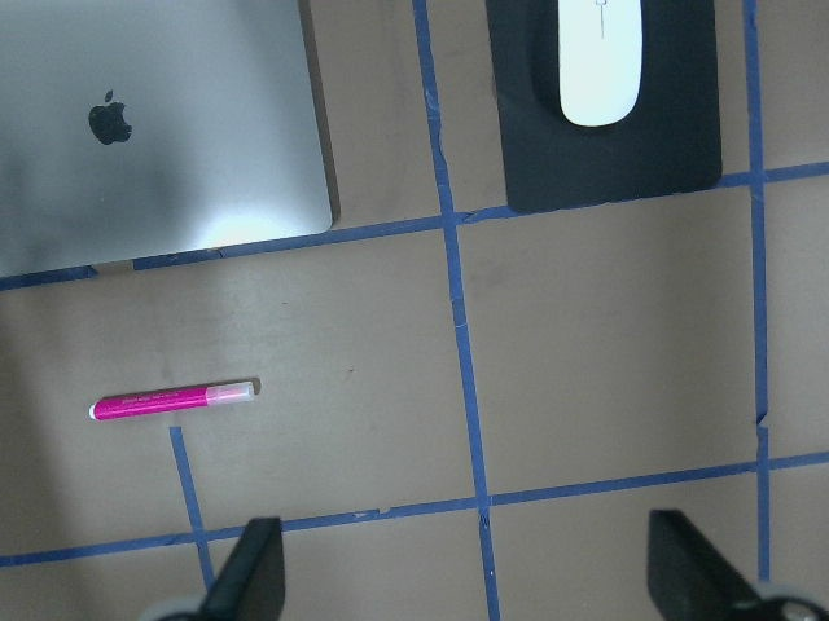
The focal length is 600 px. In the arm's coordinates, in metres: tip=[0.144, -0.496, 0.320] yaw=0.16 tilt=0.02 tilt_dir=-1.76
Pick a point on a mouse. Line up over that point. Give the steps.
Mouse: at (600, 31)
Spot straight below the gripper: (436, 331)
Error right in the image ~ 0.114 m
Error up in the image ~ 0.213 m
Image right, in the arm's axes = (cos(yaw), sin(yaw)) = (cos(0.16), sin(0.16)) = (0.987, 0.159)
Image up, in the arm's axes = (-sin(yaw), cos(yaw)) = (-0.159, 0.987)
Move = error right * image right + error up * image up = 0.114 * (0.987, 0.159) + 0.213 * (-0.159, 0.987) = (0.079, 0.228) m
Target = tip + move = (0.144, -0.496) + (0.079, 0.228) = (0.223, -0.268) m
Distance to move = sqrt(0.079**2 + 0.228**2) = 0.241 m
Already lined up (within 0.02 m)? 0.241 >= 0.02, so no
